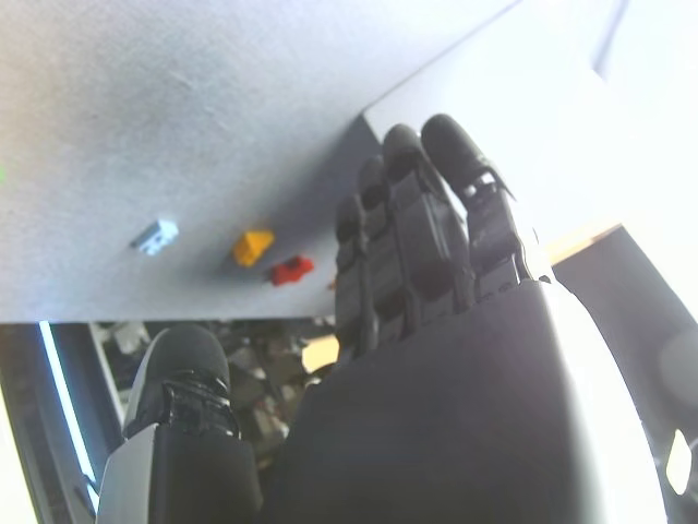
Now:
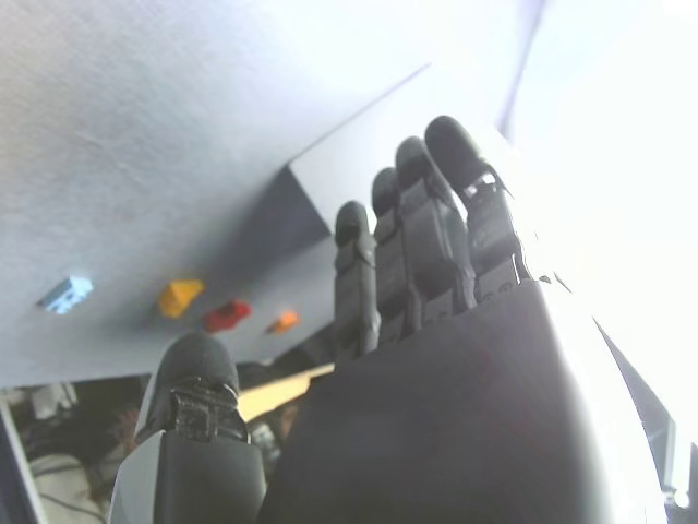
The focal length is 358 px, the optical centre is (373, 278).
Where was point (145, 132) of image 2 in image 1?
[231, 74]
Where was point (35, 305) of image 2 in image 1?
[129, 245]
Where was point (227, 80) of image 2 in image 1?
[311, 16]
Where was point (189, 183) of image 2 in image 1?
[268, 130]
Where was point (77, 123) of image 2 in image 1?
[171, 63]
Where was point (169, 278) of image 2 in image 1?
[244, 228]
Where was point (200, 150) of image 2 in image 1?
[280, 94]
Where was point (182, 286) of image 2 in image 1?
[256, 236]
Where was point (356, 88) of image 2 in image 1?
[440, 27]
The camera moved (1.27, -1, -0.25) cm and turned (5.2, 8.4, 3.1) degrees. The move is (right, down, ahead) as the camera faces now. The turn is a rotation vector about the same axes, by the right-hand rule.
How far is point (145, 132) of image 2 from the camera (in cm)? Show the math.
Same point in image 1: (231, 74)
Lens distortion: small
With the camera's turn undone = (231, 74) rotated by (-5.2, -8.4, -3.1) degrees = (164, 111)
Shift in y = 111 - 132 = -21 px
Pixels from centre = 111 - 278 = -167 px
Depth = (focal length · move down - pixels from centre · move ahead) / shift = (358 · (-1) - (-167) · (-0.25)) / (-21) = (-358 - 41.75) / (-21) = -399.75 / (-21) = 19.0 cm
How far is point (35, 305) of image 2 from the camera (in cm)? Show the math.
Same point in image 1: (129, 245)
Lens distortion: small
With the camera's turn undone = (129, 245) rotated by (-5.2, -8.4, -3.1) degrees = (43, 292)
Shift in y = 292 - 305 = -13 px
Pixels from centre = 292 - 278 = 14 px
Depth = (focal length · move down - pixels from centre · move ahead) / shift = (358 · (-1) - 14 · (-0.25)) / (-13) = (-358 - (-3.5)) / (-13) = -354.5 / (-13) = 27.3 cm
